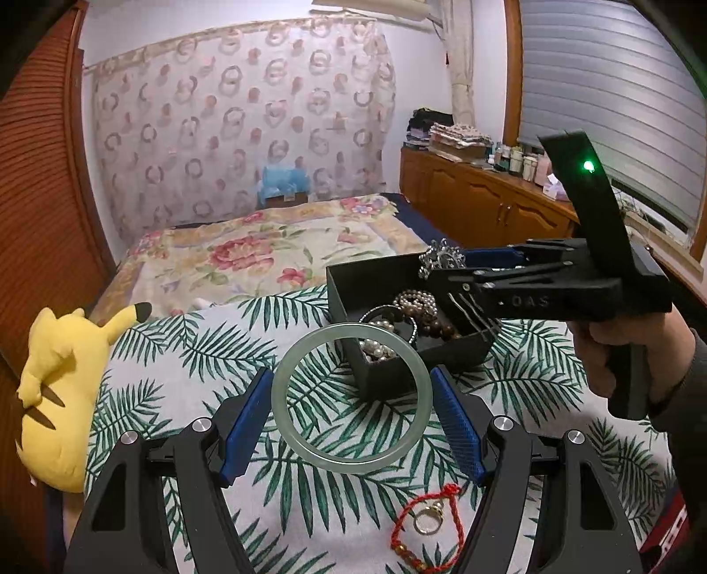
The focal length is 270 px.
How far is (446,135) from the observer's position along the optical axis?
145.9 cm

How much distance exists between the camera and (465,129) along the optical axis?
149.2 cm

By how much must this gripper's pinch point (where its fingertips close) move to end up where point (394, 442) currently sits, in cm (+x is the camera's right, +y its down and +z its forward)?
(3.3, 7.6, 6.0)

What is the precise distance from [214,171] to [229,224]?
77.1 centimetres

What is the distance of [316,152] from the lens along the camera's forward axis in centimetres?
180.6

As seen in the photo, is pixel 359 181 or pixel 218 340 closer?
pixel 218 340

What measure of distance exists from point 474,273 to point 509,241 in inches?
55.11

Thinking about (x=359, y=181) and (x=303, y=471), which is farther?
(x=359, y=181)

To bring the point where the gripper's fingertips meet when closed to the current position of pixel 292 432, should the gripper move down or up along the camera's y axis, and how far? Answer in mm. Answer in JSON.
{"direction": "down", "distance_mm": 25}

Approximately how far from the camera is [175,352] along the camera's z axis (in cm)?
25.0

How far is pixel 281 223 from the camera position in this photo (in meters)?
1.207

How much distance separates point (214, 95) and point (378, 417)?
206.5 cm

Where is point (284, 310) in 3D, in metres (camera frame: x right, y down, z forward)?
(-0.079, 0.011, 0.307)

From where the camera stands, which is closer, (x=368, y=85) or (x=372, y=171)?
(x=368, y=85)

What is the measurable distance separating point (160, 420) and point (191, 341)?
100 millimetres

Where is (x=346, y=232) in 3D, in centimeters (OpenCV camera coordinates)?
(-3.0, -29.2, 113.6)

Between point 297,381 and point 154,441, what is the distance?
17.2 centimetres

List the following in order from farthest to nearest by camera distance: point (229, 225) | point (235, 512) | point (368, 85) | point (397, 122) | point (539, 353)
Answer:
point (397, 122) → point (368, 85) → point (229, 225) → point (539, 353) → point (235, 512)

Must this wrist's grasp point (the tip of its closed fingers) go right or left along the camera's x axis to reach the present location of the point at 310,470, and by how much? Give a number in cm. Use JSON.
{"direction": "left", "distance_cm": 3.1}

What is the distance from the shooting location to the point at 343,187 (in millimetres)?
2015

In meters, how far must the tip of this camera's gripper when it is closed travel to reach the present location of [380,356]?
0.095

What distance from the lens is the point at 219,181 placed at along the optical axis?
1.664m

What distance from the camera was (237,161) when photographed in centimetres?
163.9

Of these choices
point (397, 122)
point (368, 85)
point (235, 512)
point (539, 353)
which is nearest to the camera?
point (235, 512)

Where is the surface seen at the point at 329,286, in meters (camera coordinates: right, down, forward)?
(-0.023, -0.014, 0.266)

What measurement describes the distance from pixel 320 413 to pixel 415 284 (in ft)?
0.602

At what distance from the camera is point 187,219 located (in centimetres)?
171.1
